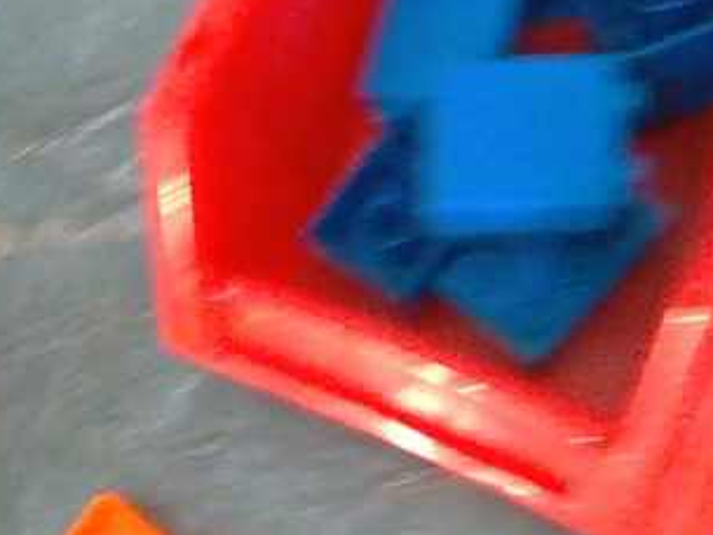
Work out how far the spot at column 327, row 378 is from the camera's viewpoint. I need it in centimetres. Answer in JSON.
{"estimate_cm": 20.9}

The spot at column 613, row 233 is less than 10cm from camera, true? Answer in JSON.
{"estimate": false}

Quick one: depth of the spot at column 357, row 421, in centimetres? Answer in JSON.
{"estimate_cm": 20.6}

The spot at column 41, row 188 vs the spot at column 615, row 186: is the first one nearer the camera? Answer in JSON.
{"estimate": false}

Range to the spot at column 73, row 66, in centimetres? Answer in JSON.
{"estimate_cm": 30.0}

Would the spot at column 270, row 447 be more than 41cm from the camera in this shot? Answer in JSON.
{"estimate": false}

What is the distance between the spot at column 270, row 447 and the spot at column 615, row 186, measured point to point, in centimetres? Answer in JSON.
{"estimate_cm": 11.4}

